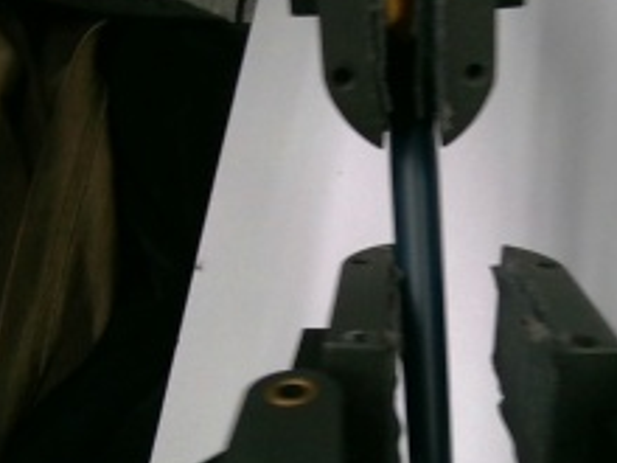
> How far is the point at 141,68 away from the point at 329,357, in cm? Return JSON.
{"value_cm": 33.4}
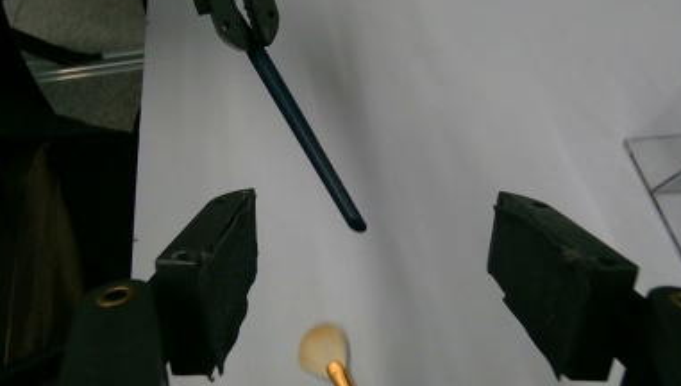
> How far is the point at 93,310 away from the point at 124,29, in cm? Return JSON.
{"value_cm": 143.8}
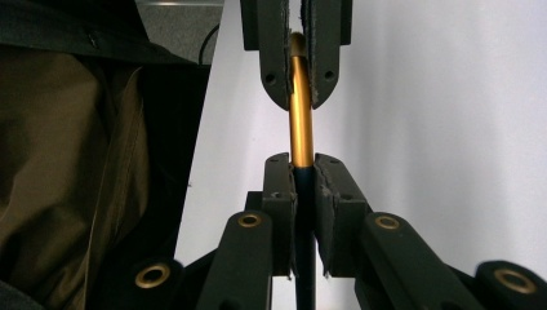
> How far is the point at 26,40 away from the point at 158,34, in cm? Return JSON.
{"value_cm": 98.3}
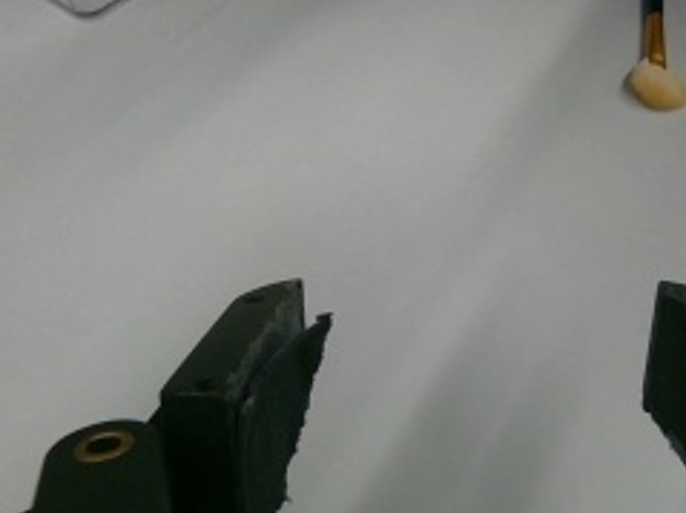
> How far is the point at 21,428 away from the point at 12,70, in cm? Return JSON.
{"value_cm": 15.5}
